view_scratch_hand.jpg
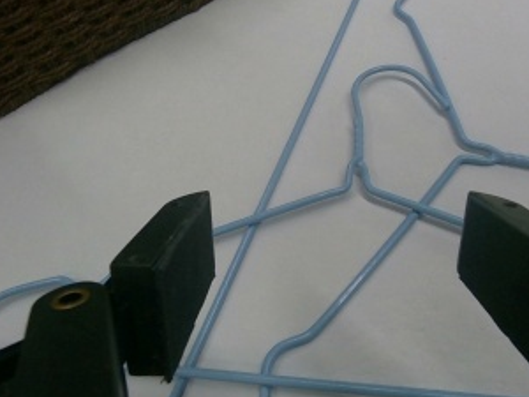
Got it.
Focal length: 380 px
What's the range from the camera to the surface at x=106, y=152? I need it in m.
0.273 m
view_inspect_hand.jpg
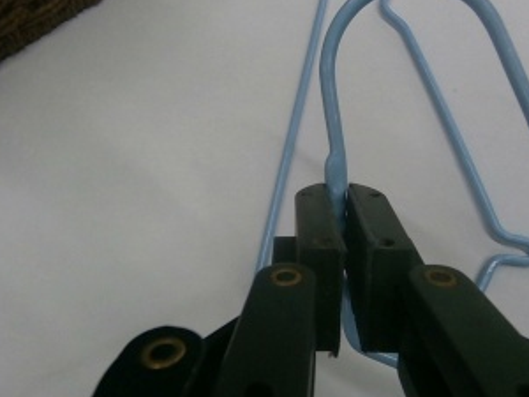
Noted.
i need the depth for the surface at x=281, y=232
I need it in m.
0.177 m
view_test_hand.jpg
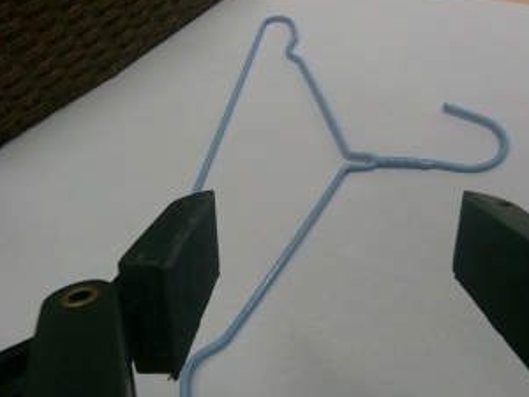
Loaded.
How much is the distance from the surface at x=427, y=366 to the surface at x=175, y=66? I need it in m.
0.332 m
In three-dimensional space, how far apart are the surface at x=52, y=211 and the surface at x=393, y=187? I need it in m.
0.240 m
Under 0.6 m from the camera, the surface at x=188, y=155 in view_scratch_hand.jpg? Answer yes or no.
yes
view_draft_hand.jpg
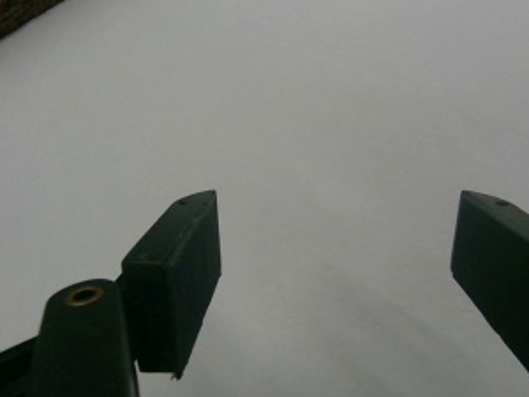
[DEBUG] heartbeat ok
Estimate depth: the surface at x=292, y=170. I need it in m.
0.194 m
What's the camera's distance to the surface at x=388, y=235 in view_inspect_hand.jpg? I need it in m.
0.080 m
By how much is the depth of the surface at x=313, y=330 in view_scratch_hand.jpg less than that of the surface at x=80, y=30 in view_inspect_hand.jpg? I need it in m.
0.065 m
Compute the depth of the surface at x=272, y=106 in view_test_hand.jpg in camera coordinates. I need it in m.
0.304 m
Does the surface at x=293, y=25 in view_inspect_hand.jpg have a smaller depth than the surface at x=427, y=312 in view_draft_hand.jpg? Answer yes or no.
no
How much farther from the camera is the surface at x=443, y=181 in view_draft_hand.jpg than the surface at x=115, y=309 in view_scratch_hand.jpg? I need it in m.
0.100 m
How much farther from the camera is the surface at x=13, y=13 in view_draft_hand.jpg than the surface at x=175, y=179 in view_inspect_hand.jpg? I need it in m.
0.118 m
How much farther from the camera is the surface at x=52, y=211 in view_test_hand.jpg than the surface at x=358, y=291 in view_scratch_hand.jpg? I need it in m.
0.110 m
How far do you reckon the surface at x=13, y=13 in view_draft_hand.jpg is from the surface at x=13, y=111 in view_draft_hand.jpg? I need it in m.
0.096 m
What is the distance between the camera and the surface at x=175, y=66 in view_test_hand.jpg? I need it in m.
0.376 m
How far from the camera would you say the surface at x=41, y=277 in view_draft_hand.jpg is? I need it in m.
0.201 m
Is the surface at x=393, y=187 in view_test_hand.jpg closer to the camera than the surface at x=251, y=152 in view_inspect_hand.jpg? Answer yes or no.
no
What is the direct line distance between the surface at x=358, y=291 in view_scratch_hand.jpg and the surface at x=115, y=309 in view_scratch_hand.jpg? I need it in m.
0.135 m
